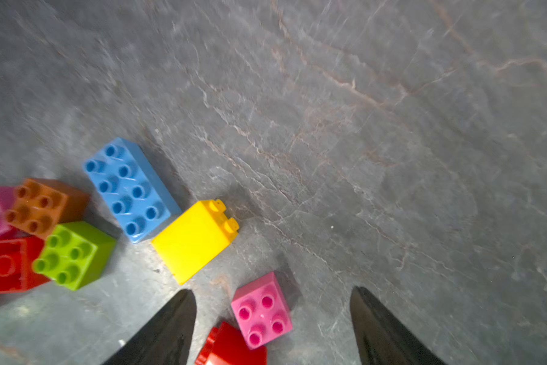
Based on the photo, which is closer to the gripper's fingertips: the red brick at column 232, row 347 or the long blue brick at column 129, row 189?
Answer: The red brick.
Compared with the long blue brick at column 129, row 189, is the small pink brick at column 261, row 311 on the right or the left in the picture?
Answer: Right.
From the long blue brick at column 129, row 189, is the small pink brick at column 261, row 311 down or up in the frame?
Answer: Down.
